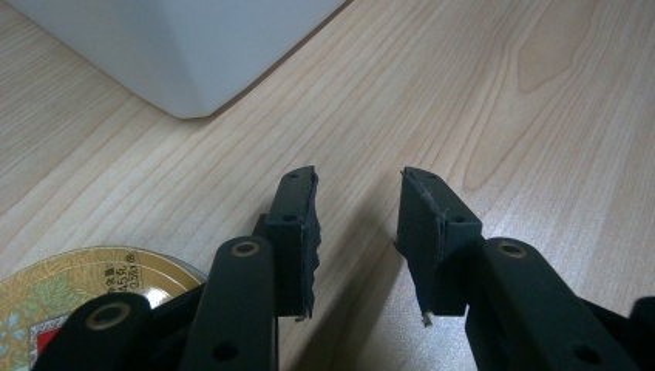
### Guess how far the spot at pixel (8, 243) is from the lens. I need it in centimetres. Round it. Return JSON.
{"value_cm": 10}

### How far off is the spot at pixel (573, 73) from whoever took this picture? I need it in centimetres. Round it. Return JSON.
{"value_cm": 15}

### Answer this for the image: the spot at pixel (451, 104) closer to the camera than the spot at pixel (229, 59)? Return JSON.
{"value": false}

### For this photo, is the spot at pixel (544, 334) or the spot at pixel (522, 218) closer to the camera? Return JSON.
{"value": "spot at pixel (544, 334)"}

